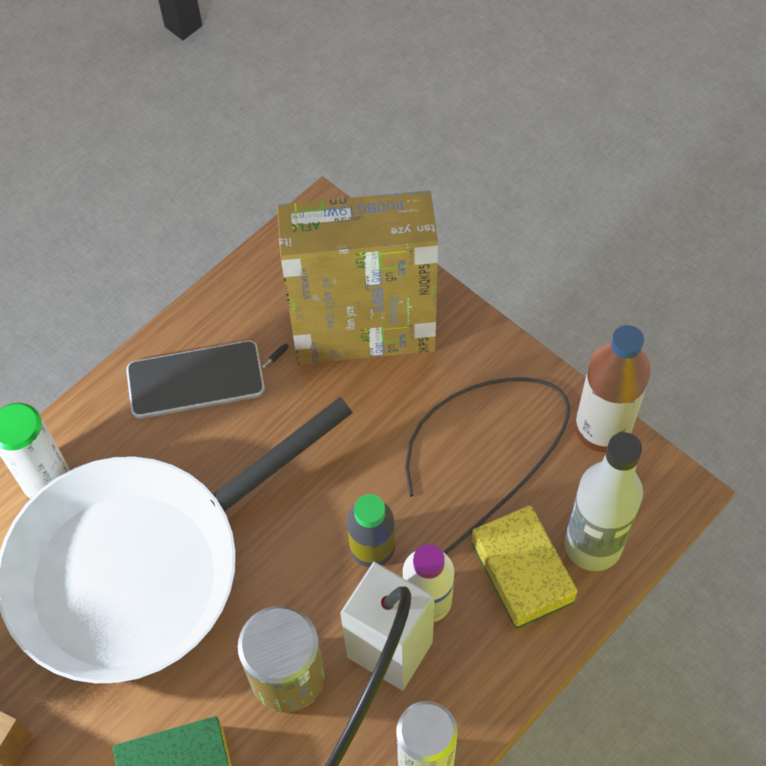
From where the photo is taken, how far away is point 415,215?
4.259 feet

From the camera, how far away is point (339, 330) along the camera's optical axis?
141.2 cm

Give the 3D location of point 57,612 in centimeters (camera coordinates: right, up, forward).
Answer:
(-33.2, -23.4, 133.1)

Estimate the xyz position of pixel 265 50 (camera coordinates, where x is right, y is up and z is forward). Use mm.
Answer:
(-237, 670, 2639)

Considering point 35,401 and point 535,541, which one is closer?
point 535,541

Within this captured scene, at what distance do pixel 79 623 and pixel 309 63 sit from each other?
1.577 meters

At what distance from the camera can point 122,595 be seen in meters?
1.338

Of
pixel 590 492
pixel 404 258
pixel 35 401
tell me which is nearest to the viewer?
pixel 590 492

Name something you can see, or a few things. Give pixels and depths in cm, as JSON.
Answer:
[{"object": "bottle", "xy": [371, 531], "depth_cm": 128.2}]

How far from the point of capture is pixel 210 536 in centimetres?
135.9

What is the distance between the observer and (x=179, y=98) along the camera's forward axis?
2.584 metres

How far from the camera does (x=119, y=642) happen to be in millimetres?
1315

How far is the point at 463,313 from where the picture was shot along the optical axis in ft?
4.908

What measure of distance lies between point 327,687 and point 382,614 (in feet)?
0.513

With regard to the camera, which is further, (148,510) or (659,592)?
(659,592)

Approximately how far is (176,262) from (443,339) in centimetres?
103.5

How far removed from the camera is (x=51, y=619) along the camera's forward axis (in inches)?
52.28

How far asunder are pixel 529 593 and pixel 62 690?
474mm
